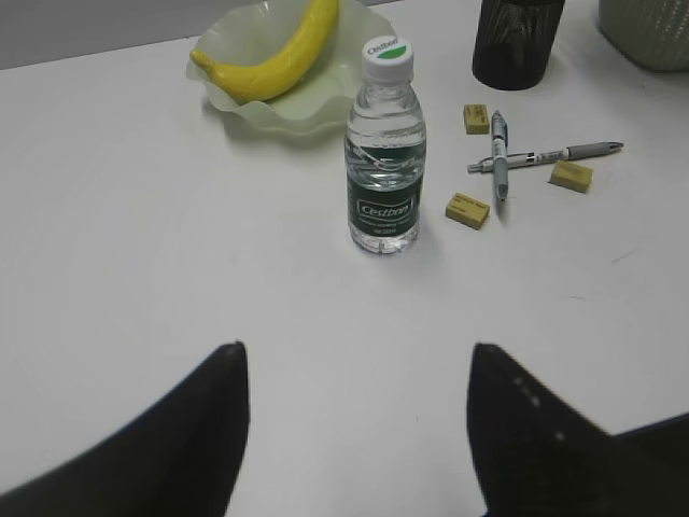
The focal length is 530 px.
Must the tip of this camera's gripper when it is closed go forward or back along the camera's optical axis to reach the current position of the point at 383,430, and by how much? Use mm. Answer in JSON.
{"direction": "forward", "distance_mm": 226}

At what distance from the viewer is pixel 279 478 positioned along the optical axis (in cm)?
33.1

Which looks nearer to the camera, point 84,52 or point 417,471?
point 417,471

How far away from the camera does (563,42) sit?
61.7cm

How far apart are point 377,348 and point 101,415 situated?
0.193 m

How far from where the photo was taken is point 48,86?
60.7cm

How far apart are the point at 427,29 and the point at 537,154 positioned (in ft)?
0.819

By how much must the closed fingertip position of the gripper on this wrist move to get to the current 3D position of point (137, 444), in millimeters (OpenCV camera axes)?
(-33, -5, -42)

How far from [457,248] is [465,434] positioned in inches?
5.98

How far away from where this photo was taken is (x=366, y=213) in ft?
1.307

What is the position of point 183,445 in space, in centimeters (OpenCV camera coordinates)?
(-2.4, 3.1, 8.0)

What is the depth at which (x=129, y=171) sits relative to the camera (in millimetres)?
512

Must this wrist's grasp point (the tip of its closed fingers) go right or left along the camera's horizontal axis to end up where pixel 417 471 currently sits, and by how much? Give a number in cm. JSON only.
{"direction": "right", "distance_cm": 4.2}

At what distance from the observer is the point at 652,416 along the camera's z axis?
34.5cm

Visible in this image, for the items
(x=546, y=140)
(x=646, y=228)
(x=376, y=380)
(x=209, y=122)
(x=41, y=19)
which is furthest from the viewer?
(x=41, y=19)

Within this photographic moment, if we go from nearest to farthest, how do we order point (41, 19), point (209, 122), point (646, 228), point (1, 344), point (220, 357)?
point (220, 357) < point (1, 344) < point (646, 228) < point (209, 122) < point (41, 19)

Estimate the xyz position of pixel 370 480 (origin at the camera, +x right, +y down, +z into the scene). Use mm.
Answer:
(16, 149, 327)

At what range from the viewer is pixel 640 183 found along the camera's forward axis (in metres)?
0.473

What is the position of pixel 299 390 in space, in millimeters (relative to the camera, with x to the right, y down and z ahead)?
(-31, 104, 365)

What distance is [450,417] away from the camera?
35.0cm

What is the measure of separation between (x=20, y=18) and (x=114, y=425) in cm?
49.2

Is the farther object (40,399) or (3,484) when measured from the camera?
(40,399)

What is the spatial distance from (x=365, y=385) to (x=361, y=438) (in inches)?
1.43

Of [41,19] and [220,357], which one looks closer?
[220,357]

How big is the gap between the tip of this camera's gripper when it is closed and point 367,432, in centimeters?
24.3

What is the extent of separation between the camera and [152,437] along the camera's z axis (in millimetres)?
79

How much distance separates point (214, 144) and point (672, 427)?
445 mm
